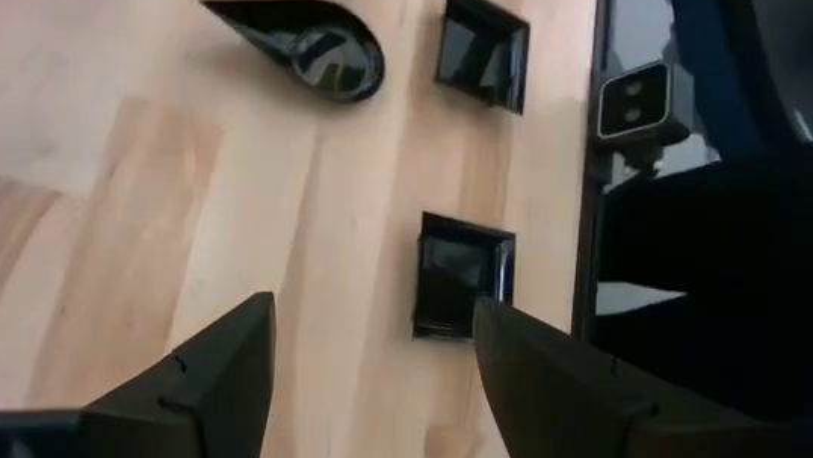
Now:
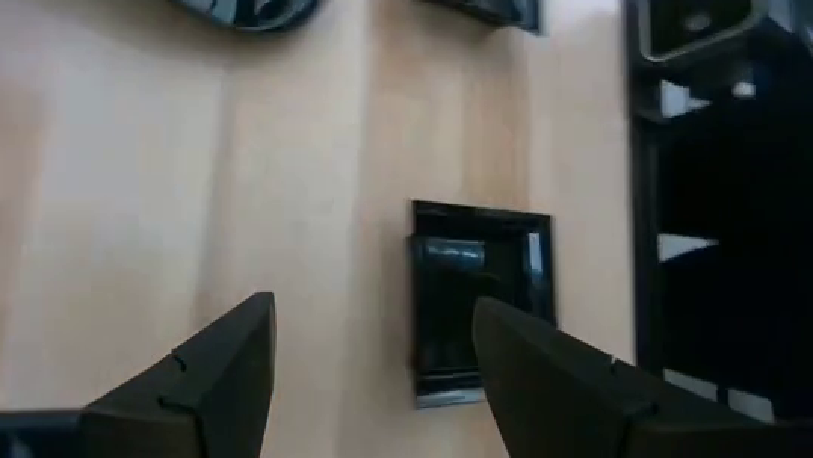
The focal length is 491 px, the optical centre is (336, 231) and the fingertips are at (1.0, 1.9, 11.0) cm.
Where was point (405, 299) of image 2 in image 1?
[412, 276]
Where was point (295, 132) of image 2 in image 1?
[356, 163]
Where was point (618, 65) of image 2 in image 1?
[580, 137]
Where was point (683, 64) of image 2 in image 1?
[620, 142]
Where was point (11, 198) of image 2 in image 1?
[198, 195]
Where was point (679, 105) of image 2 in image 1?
[620, 169]
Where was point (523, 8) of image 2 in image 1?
[512, 95]
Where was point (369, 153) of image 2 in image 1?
[400, 180]
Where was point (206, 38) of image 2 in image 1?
[310, 100]
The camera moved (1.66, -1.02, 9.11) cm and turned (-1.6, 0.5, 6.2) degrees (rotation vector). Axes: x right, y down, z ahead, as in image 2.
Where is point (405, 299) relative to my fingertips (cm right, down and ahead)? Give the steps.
In image 1: (412, 276)
Lens distortion: small
With the camera's turn undone = (412, 276) rotated by (1.6, -0.5, -6.2) degrees = (411, 254)
Disparity in y = 254 - 299 = -45 px
Pixels from centre = 254 - 231 = 23 px
Depth = (focal length * move down - pixels from centre * move ahead) / disparity = (491 * (-1.02) - 23 * 9.11) / (-45) = (-500.82 - 209.53) / (-45) = -710.35 / (-45) = 15.8 cm
Right of the camera = (x - centre x) * depth / focal length = (405 - 336) * 15.8 / 491 = 2.2 cm
Down from the camera = (y - centre y) * depth / focal length = (299 - 231) * 15.8 / 491 = 2.2 cm
From the fingertips = (right, down, depth) - fingertips = (2.2, 2.2, 15.8) - (1.0, 1.9, 11.0) = (1.2, 0.3, 4.8) cm
Is that point where the fingertips would close? no
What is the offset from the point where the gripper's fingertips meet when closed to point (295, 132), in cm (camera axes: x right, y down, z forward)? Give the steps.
In image 1: (356, 163)
Lens distortion: small
With the camera's turn undone = (356, 163) rotated by (1.6, -0.5, -6.2) degrees = (344, 147)
Disparity in x = 344 - 295 = 49 px
Pixels from centre = 344 - 336 = 8 px
Depth = (focal length * move right - pixels from centre * move ahead) / disparity = (491 * 1.66 - 8 * 9.11) / 49 = (815.06 - 72.88) / 49 = 742.18 / 49 = 15.1 cm
Right of the camera = (x - centre x) * depth / focal length = (295 - 336) * 15.1 / 491 = -1.3 cm
Down from the camera = (y - centre y) * depth / focal length = (132 - 231) * 15.1 / 491 = -3.0 cm
From the fingertips = (right, down, depth) - fingertips = (-1.3, -3.0, 15.1) - (1.0, 1.9, 11.0) = (-2.3, -4.9, 4.1) cm
Is that point where the fingertips would close? no
